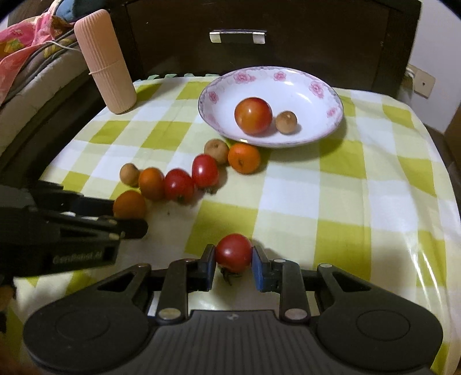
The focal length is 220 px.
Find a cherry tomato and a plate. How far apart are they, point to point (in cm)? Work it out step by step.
Cherry tomato: pixel (234, 252), depth ~ 13.8 cm
Plate: pixel (331, 127), depth ~ 21.1 cm
Gap in the image plane ~ 15.9 cm
Depth gap = 21.1 - 13.8 = 7.3 cm
Distance = sqrt(gap in the image plane**2 + depth gap**2) = sqrt(15.9**2 + 7.3**2) = 17.5 cm
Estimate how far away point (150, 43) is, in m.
0.321
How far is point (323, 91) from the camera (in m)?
0.257
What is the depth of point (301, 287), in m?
0.074
